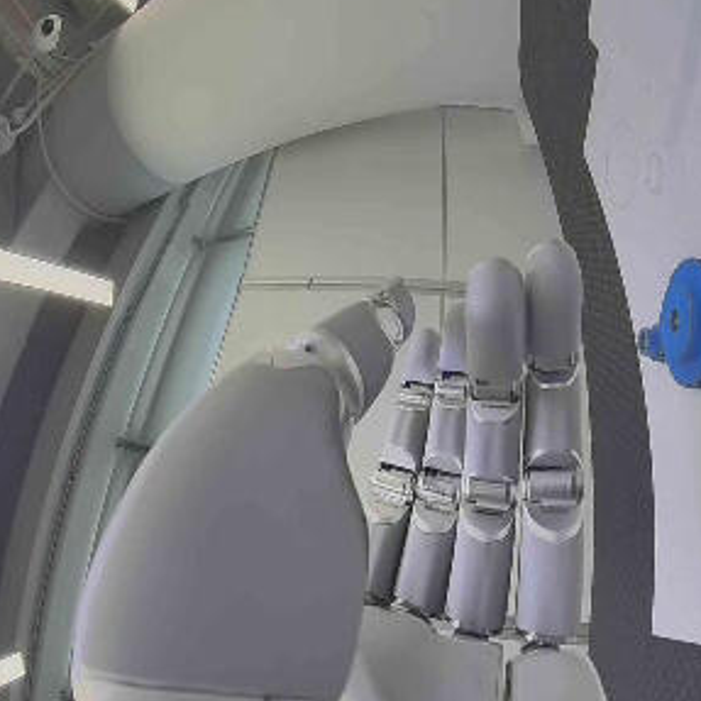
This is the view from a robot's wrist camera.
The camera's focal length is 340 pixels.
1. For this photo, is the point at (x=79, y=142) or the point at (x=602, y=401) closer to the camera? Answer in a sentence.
I'd say the point at (x=602, y=401).
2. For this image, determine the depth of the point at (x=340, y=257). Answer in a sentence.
I'd say 132 cm.
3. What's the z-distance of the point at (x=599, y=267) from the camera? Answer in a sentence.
The point at (x=599, y=267) sits about 30 cm away.
